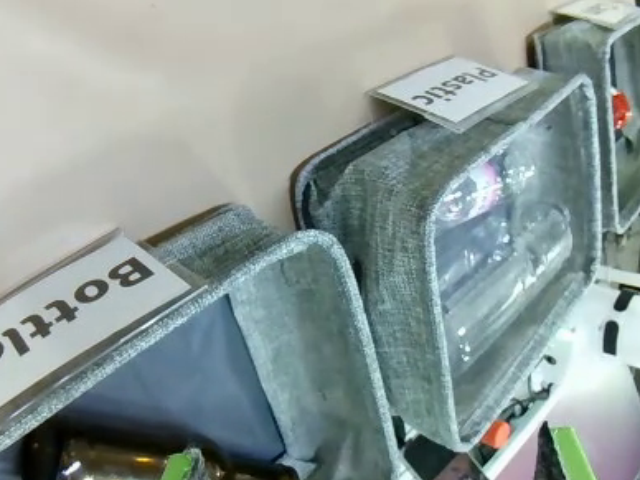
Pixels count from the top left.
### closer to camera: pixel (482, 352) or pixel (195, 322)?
pixel (195, 322)

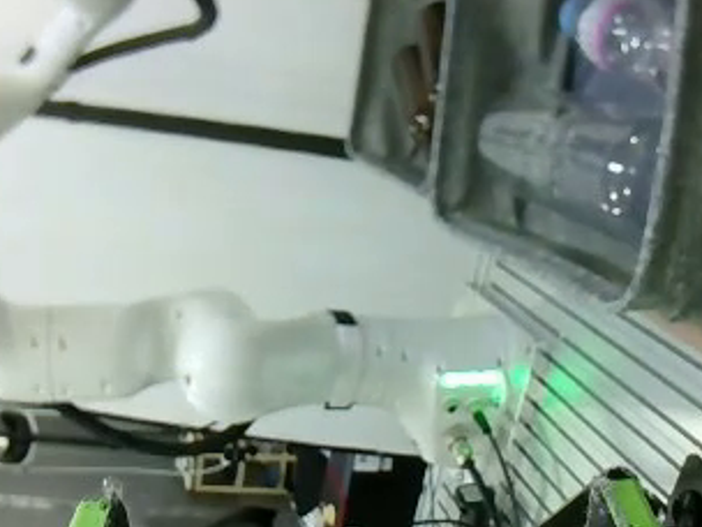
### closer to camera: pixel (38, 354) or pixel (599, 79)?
pixel (599, 79)

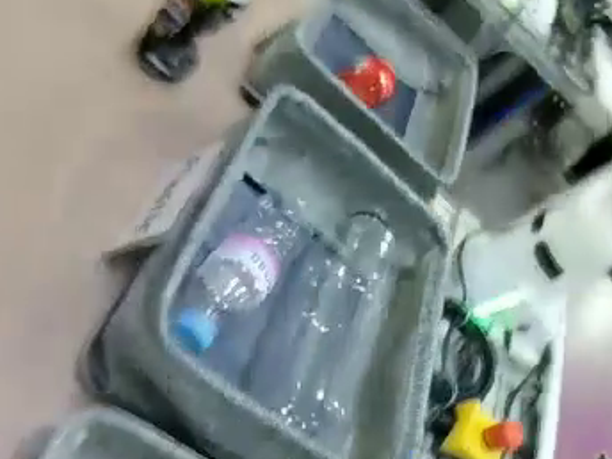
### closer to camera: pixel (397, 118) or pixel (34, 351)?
pixel (34, 351)

